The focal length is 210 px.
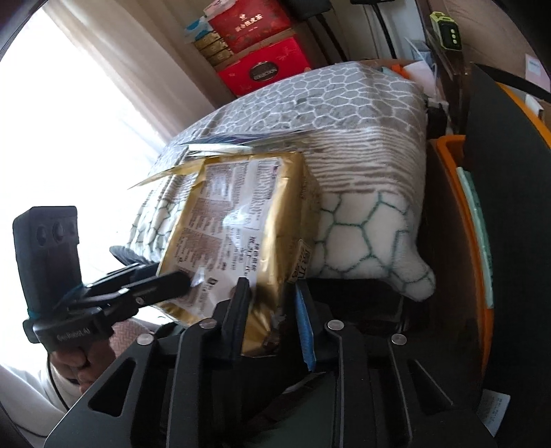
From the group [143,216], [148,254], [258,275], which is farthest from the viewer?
[143,216]

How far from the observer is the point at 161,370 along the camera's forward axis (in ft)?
0.193

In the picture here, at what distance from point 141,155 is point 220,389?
2.424 feet

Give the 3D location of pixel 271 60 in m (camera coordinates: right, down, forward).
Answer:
(0.003, -0.562, 0.544)

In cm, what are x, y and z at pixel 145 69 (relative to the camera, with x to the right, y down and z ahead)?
(-41.8, -53.4, 46.5)

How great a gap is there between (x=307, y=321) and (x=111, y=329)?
11.4 cm

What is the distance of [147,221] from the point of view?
1.062ft

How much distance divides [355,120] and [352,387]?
232 mm

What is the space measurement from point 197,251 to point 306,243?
76 millimetres

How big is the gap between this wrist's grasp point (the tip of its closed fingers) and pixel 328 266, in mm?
39

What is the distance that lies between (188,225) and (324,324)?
12.5 centimetres

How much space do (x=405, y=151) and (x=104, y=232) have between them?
0.861 meters

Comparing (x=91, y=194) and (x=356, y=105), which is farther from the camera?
(x=91, y=194)

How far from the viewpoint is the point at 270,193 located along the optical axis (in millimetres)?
129

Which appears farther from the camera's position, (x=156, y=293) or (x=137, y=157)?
(x=137, y=157)

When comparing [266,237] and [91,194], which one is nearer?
[266,237]

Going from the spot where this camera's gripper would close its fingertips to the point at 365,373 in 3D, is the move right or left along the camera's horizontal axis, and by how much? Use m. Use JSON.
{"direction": "right", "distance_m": 0.028}

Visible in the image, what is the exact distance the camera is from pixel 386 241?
0.120 metres

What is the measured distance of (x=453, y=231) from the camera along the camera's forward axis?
0.169 meters

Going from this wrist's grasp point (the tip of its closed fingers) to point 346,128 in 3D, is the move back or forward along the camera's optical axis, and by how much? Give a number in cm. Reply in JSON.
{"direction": "forward", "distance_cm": 6.6}

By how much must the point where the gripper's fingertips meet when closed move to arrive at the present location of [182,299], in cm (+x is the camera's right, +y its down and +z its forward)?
(-6.4, 1.3, 0.8)

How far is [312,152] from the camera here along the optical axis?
199 millimetres

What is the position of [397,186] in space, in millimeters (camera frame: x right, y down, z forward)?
(95, -32, 135)

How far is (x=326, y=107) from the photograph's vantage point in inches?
9.25

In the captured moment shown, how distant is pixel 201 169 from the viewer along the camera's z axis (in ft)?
0.563

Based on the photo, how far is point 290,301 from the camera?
0.380ft

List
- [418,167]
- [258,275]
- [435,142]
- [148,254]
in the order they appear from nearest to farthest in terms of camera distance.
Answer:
[258,275], [418,167], [435,142], [148,254]
